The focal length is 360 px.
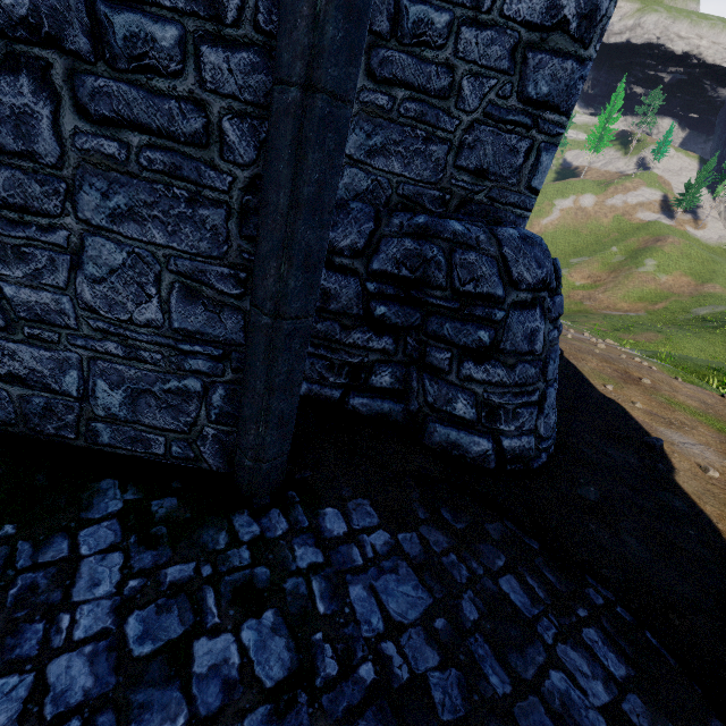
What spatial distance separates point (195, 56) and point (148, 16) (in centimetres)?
29

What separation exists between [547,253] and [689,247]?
230ft

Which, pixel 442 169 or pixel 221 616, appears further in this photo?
pixel 442 169

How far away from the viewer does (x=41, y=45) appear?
2092 millimetres

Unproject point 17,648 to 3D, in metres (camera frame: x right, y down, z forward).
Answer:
(-2.02, 1.67, 2.12)

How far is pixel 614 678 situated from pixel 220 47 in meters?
5.05

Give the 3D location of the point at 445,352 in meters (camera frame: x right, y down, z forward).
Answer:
(1.01, -0.13, 4.46)

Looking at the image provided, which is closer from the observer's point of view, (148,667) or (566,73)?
(148,667)

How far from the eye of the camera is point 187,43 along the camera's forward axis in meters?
2.08

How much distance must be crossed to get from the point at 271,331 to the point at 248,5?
6.09ft

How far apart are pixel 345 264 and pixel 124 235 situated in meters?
2.50

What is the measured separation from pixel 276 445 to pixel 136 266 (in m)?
1.75

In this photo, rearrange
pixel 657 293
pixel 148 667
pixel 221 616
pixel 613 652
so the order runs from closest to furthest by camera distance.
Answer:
pixel 148 667, pixel 221 616, pixel 613 652, pixel 657 293

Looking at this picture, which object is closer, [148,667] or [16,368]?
[148,667]

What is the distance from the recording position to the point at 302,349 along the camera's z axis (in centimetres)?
281

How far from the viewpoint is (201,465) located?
347 centimetres

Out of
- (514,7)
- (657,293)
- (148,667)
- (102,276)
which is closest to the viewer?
(148,667)

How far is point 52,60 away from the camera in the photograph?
212 cm

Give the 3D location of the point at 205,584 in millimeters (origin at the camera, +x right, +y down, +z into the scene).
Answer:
(-1151, 1625, 2660)

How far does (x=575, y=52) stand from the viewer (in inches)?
156

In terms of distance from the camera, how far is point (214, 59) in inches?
83.1

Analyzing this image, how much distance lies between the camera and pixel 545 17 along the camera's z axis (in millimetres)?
3834

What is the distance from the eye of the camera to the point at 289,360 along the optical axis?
2.77 m
